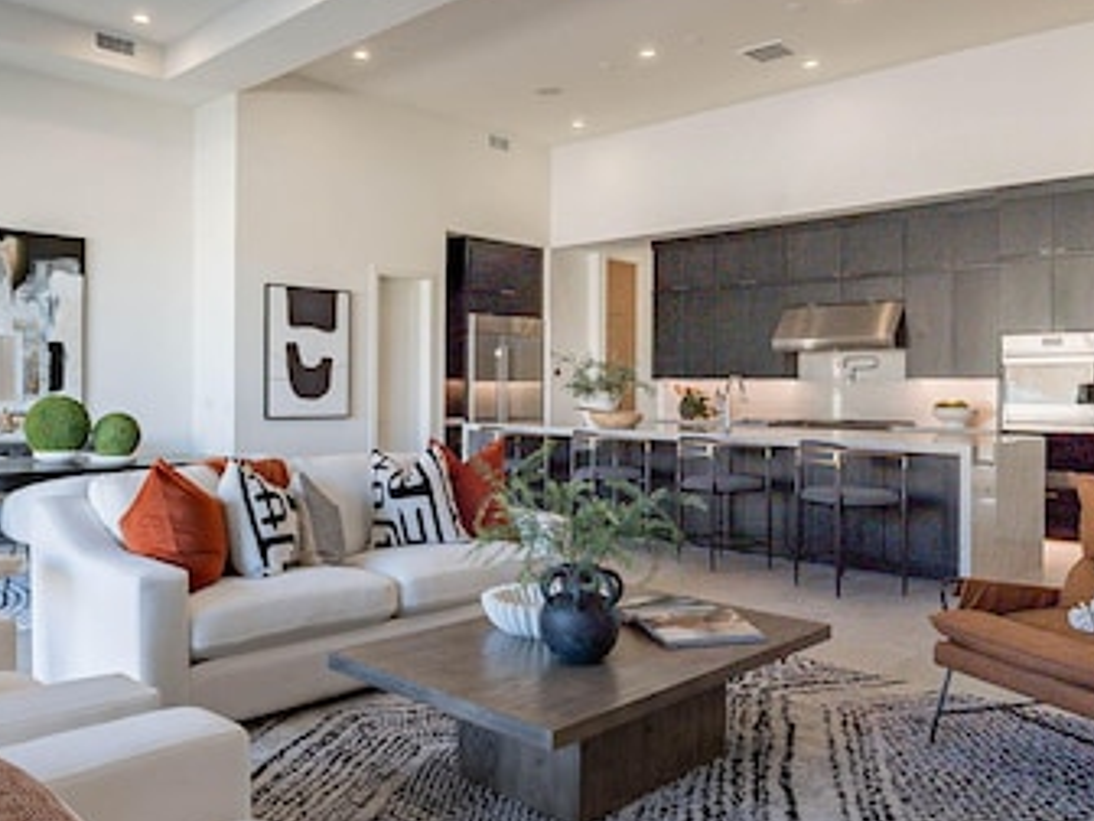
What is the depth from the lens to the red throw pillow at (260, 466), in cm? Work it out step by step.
Opposite edges: (205, 460), (294, 476)
True size parallel to the image plane ≈ 35.3 cm
Apparent size = √((294 - 205)² + (476 - 460)²) = 90 px
Focal length ≈ 1010 px
Depth = focal length × true size / apparent size = 1010 × 35.3 / 90 = 396.1 cm
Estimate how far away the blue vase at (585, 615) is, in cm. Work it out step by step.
Opposite edges: (579, 564), (579, 666)
True size parallel to the image plane ≈ 28.7 cm
Apparent size = 666 - 564 = 102 px
Depth = focal length × true size / apparent size = 1010 × 28.7 / 102 = 284.2 cm
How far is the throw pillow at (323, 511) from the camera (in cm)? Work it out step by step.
Opposite edges: (302, 470), (315, 564)
True size parallel to the image plane ≈ 38.1 cm
Apparent size = √((315 - 302)² + (564 - 470)²) = 95 px
Depth = focal length × true size / apparent size = 1010 × 38.1 / 95 = 405.1 cm
